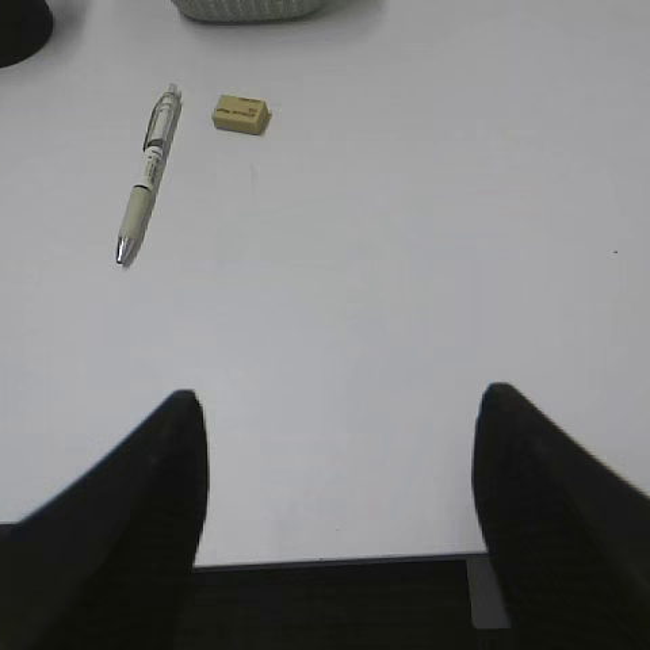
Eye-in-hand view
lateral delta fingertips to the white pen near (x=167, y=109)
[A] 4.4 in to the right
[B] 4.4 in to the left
B
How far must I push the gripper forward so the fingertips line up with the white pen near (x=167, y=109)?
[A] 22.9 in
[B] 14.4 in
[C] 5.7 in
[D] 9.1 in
B
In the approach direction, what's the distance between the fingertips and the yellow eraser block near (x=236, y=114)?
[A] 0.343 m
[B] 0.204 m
A
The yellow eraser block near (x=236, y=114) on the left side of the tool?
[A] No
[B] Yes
B
